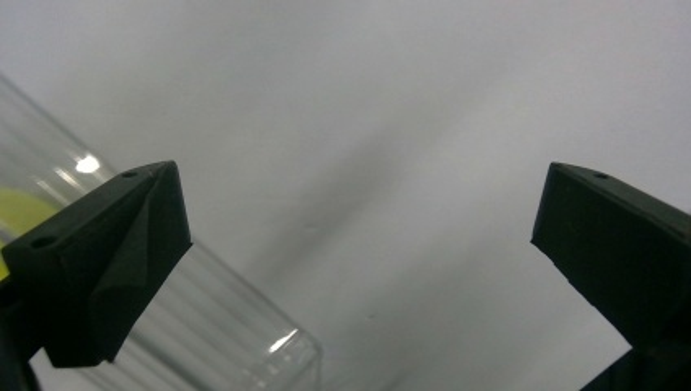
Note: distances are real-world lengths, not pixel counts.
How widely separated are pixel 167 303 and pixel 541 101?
0.682 ft

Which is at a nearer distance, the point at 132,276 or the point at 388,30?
the point at 132,276

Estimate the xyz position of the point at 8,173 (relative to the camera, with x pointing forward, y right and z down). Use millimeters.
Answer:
(163, -156, -10)

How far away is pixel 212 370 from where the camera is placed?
0.183m

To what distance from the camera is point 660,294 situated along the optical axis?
0.062 meters

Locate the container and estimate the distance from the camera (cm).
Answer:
(204,325), 17.9 cm

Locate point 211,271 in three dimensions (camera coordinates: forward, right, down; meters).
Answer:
(0.174, -0.067, 0.037)

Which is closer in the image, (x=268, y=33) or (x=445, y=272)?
(x=268, y=33)

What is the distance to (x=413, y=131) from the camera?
167mm

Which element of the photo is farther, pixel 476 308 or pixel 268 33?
pixel 476 308

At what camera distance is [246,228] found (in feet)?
0.564

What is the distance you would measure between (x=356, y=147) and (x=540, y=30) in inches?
3.96

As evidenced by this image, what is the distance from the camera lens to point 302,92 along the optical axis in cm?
16.3

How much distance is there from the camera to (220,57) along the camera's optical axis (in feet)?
0.521

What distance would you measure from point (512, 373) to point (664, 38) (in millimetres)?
181

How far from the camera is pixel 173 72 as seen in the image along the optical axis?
0.159m

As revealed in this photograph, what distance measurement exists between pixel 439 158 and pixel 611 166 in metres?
0.087

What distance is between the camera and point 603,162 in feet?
0.568
